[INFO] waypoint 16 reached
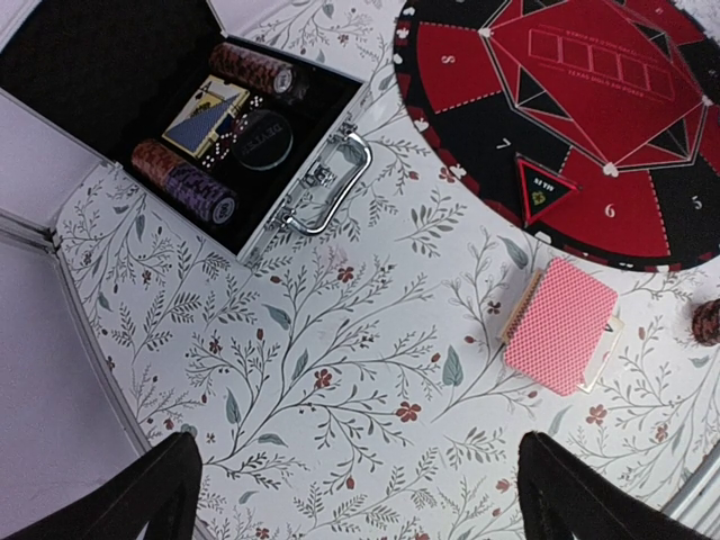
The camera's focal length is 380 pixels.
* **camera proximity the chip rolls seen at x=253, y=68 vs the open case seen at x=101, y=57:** the open case
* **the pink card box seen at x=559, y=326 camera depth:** 10.0 inches
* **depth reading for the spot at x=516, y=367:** 10.1 inches
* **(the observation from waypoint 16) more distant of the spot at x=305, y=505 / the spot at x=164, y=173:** the spot at x=164, y=173
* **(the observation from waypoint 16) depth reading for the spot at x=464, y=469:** 10.8 inches
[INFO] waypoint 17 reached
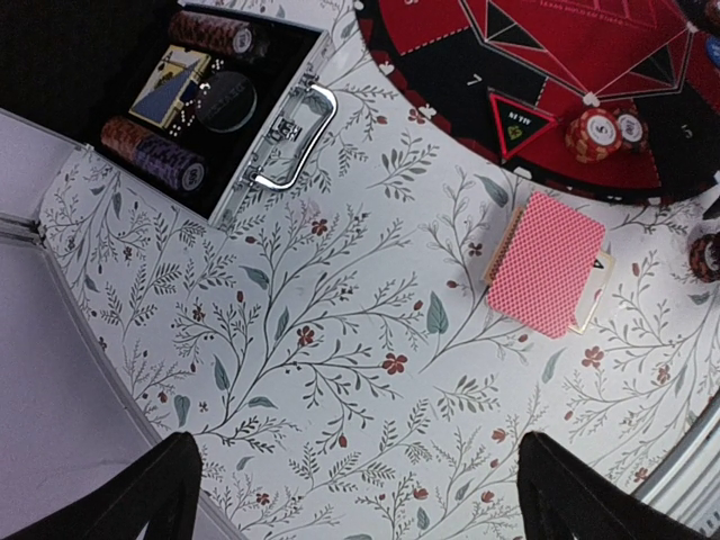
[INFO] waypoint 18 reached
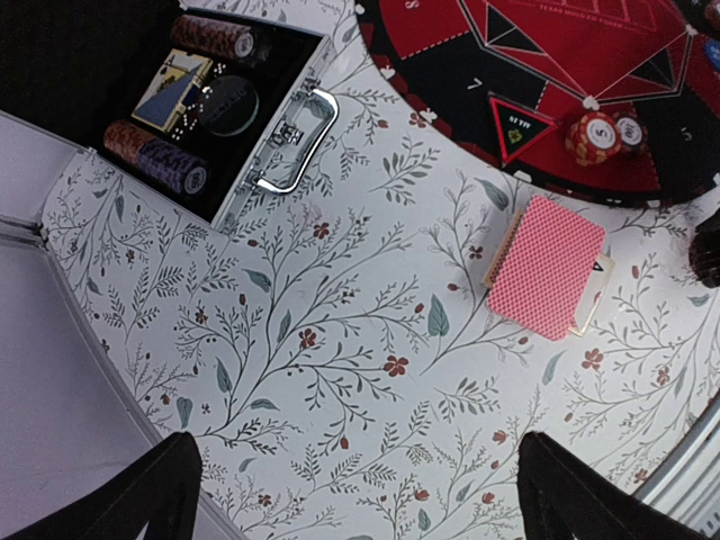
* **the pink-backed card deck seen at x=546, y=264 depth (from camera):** 9.7 inches
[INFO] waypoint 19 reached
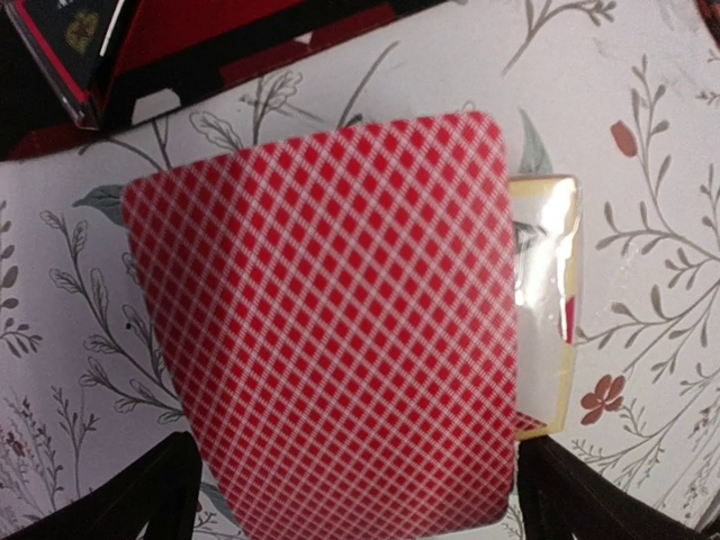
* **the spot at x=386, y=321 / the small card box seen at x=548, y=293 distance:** 1.6 inches
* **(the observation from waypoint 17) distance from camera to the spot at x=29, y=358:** 12.5 inches
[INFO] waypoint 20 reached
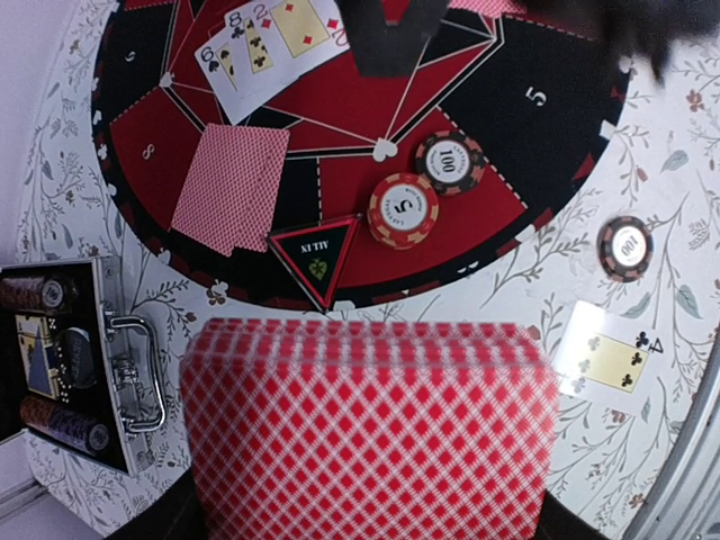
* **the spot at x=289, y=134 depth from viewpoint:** 10.0 inches
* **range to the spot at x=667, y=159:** 7.9 inches
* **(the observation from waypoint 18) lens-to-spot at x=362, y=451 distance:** 11.5 inches
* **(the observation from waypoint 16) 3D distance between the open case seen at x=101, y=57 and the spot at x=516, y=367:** 17.5 inches
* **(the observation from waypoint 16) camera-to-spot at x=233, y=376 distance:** 12.8 inches
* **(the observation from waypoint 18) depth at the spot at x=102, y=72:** 12.0 inches
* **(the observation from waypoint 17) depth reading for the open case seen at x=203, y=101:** 13.0 inches
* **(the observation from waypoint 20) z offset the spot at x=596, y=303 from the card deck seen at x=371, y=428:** 6.5 inches
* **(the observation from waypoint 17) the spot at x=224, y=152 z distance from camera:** 12.8 inches
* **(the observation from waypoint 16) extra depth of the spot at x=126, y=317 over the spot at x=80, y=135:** 2.4 inches
